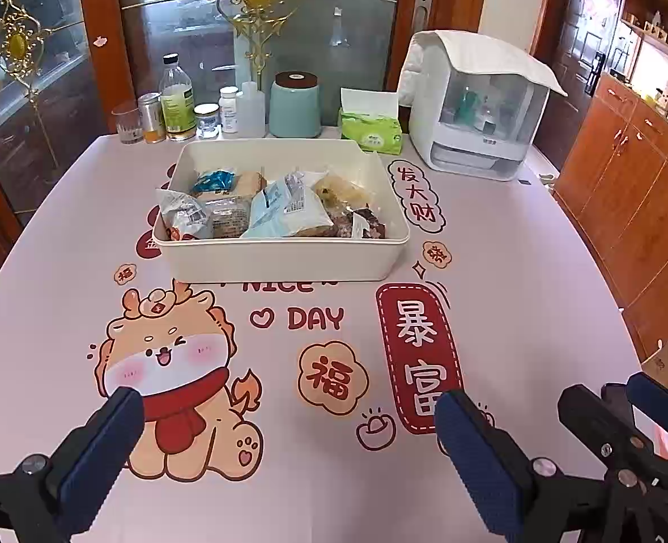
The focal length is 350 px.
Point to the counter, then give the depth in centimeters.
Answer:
(514, 317), 47.5 centimeters

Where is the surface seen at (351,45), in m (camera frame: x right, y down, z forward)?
(0.056, -0.507, 0.666)

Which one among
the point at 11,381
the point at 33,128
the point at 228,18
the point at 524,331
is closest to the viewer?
the point at 11,381

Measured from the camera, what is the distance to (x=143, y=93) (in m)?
0.668

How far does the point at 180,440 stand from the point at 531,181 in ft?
2.968

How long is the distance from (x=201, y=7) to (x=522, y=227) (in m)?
0.800

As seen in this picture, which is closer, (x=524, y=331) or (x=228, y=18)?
(x=524, y=331)

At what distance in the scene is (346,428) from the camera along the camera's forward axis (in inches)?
13.55

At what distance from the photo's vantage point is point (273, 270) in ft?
1.420

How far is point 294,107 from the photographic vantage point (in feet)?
2.135

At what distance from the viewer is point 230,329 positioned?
1.325 feet

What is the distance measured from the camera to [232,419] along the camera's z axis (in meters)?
0.333

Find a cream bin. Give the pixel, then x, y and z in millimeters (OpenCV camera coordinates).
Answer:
[288,254], at (-54, -20, 412)

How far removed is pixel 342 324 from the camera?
0.430 metres

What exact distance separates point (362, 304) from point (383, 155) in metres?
0.398

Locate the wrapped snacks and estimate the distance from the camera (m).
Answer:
(283, 206), 0.414 m

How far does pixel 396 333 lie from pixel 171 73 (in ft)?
2.129

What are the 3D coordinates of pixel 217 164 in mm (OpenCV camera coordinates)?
(-194, -187, 555)

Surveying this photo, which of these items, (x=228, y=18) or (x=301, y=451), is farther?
(x=228, y=18)

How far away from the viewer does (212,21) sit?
57.6cm
